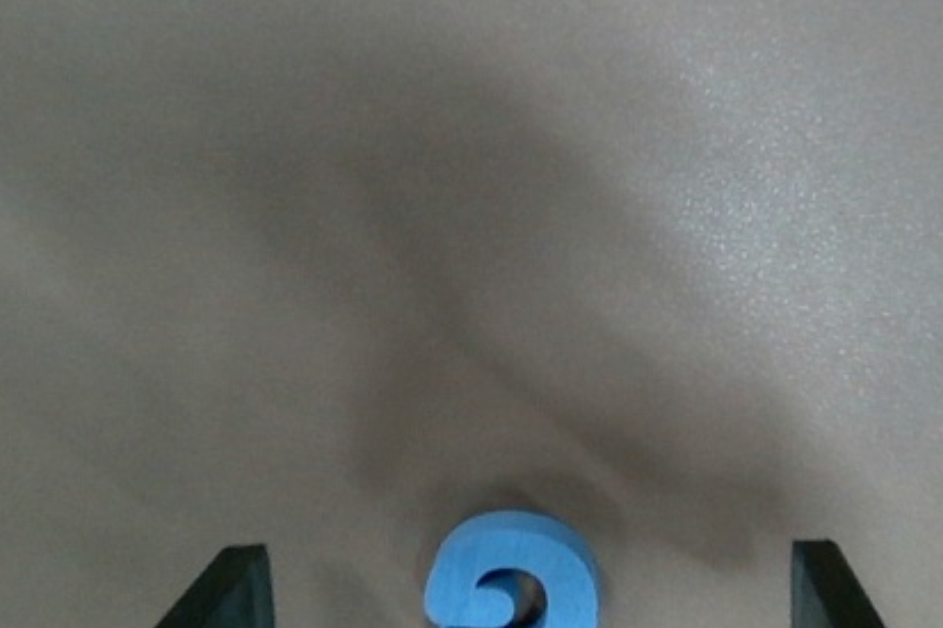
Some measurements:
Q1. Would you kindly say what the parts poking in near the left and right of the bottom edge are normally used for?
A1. They are normally used for grasping and holding objects.

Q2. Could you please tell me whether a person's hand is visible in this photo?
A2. No, there is no person's hand visible.

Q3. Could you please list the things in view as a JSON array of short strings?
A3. ["blue curled piece", "two dark angular pieces", "grey surface"]

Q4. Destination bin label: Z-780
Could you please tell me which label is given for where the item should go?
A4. Bin label Z-780

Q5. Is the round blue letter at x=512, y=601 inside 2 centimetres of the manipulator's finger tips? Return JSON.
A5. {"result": true}

